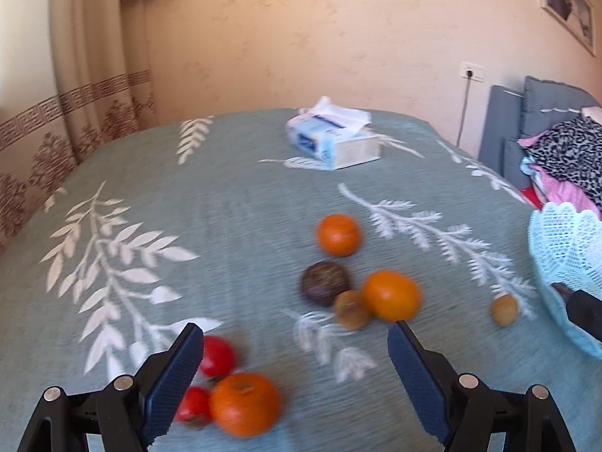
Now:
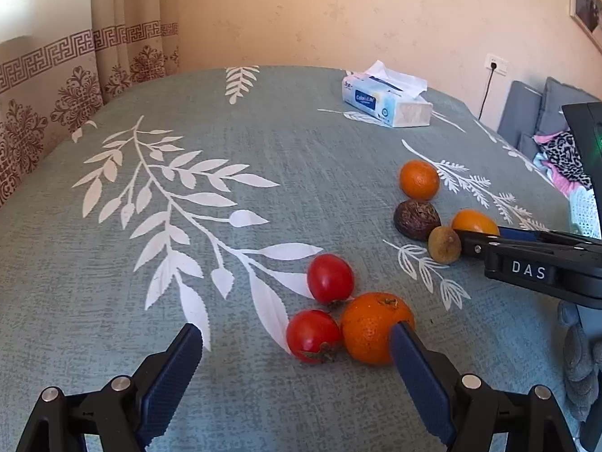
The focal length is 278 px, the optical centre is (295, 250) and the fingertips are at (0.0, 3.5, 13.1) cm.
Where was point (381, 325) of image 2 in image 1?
[234, 407]
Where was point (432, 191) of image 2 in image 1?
[350, 247]
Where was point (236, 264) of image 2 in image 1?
[149, 339]
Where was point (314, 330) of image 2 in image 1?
[191, 404]
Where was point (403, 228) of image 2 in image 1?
[307, 295]
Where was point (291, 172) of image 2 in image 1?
[212, 241]
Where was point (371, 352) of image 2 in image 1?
[232, 427]
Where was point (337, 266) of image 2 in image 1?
[211, 349]
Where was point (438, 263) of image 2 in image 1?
[344, 330]
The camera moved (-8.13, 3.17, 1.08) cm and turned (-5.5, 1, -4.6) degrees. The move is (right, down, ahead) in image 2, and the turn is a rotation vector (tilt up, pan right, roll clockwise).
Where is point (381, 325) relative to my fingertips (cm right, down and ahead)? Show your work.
Match in image 1: (234, 407)
Lens distortion: too large to triangulate
Depth by eye ≈ 12.2 cm
Right of the camera ≈ 4.0 cm
Down from the camera ≈ 3.5 cm
From the fingertips = (right, down, depth) - fingertips = (4.0, 3.5, 12.2) - (0.0, 3.5, 13.1) = (4.0, 0.0, -0.9) cm
If I closed now, would that point be between the fingertips? maybe
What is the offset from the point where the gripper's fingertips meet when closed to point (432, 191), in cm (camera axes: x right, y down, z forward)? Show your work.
Match in image 1: (350, 247)
Lens distortion: too large to triangulate
Depth by eye ≈ 23.0 cm
Right of the camera ≈ 12.6 cm
Down from the camera ≈ -5.4 cm
From the fingertips = (right, down, depth) - fingertips = (12.6, -5.4, 23.0) - (0.0, 3.5, 13.1) = (12.6, -8.9, 9.9) cm
If I closed now, would that point be between the fingertips? no
